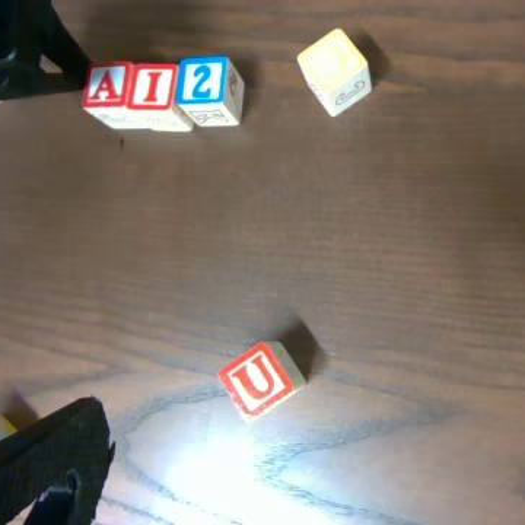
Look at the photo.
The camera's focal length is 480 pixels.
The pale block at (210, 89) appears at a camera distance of 269 mm.
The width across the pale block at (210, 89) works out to 41 mm.
